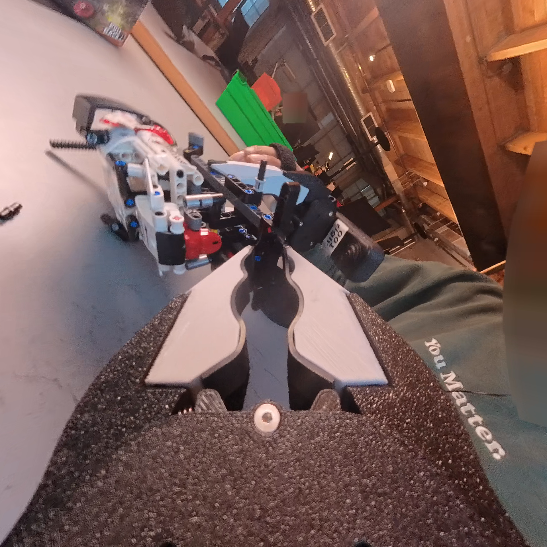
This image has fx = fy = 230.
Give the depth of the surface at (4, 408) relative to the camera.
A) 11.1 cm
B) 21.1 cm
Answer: A
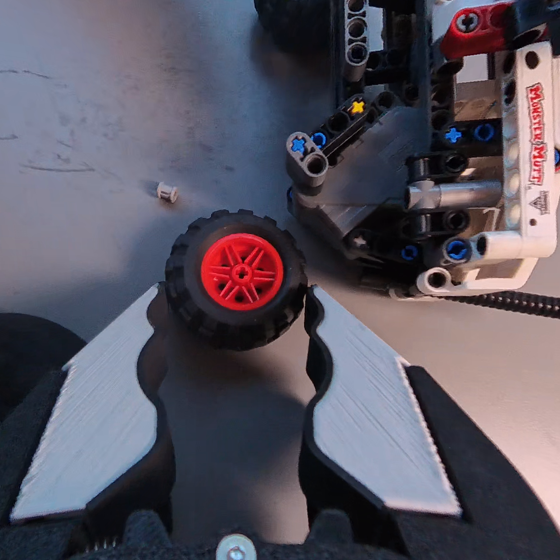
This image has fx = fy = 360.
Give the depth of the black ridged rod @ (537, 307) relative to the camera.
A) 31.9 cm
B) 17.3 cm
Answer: B
